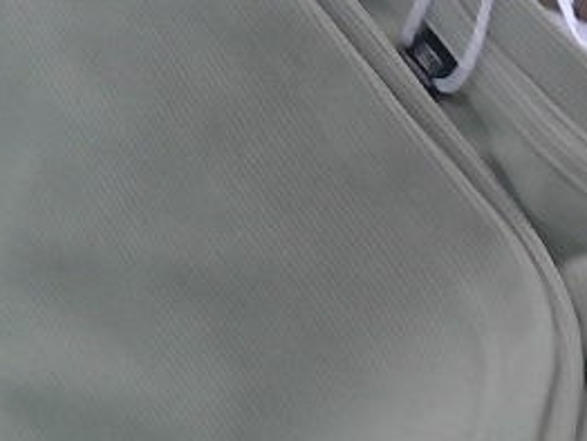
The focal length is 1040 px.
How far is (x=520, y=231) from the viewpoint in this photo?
0.252m

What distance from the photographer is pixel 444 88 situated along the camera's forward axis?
10.67 inches

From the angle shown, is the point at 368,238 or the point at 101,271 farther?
the point at 101,271

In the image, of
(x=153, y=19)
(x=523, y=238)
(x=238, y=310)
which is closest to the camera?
(x=523, y=238)

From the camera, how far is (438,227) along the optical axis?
10.33 inches

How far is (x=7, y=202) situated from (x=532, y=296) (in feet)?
0.547

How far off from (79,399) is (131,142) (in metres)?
0.075

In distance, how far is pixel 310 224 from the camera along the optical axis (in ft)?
0.918

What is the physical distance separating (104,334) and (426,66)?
0.397ft

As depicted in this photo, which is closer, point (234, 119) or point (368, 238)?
point (368, 238)

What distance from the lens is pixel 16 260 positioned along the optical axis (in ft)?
1.061

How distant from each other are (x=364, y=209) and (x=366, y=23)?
1.98 inches

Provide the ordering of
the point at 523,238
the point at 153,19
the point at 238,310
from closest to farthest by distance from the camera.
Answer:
1. the point at 523,238
2. the point at 238,310
3. the point at 153,19

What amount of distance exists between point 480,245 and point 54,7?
0.500 ft

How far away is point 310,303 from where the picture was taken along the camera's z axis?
27.7 centimetres

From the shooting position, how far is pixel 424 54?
0.899ft

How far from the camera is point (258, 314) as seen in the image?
284 mm

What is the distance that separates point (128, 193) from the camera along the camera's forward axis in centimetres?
30.8

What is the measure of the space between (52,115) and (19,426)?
0.092 meters

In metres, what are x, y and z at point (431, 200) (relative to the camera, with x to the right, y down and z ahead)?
(0.035, -0.005, 0.264)

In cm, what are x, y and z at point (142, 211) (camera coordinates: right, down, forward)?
(-4.3, -0.3, 30.6)

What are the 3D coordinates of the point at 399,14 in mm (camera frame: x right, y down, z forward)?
(29, -56, 277)
